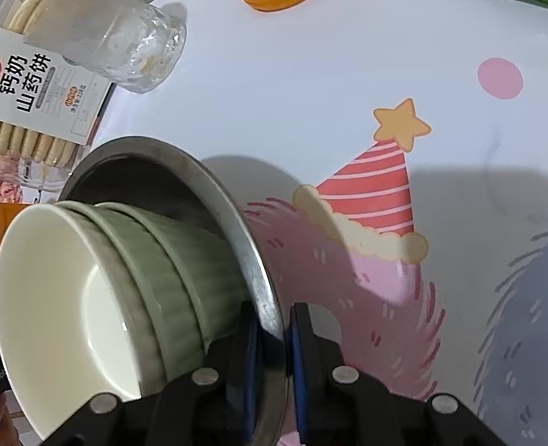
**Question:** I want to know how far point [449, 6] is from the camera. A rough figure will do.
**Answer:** around 138mm

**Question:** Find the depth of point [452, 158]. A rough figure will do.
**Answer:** around 140mm

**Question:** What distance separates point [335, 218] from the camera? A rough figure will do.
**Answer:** around 168mm

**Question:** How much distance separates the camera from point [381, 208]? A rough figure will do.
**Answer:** around 157mm

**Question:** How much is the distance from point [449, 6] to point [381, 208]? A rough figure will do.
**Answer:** around 127mm

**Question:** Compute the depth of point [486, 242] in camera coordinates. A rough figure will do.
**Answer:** around 130mm

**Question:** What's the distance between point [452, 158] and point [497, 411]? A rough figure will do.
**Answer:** around 130mm

